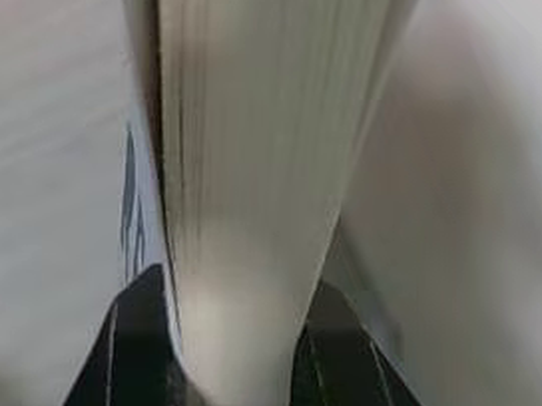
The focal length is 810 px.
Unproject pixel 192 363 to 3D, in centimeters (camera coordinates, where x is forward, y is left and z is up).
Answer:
(7.6, 0.7, -1.5)

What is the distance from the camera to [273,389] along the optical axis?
3.09 inches

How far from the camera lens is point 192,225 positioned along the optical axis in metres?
0.07

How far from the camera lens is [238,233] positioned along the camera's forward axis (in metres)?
0.07

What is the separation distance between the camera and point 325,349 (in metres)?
0.08

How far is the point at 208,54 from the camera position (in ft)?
0.21

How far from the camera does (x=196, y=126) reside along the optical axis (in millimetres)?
66

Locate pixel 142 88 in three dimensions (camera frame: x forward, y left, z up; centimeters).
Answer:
(6.7, 1.1, 1.0)

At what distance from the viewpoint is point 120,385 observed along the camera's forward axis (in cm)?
7.0

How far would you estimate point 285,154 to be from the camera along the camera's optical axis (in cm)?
6.7

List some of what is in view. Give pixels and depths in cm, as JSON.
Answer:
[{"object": "book", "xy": [279, 56], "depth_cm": 6.5}]
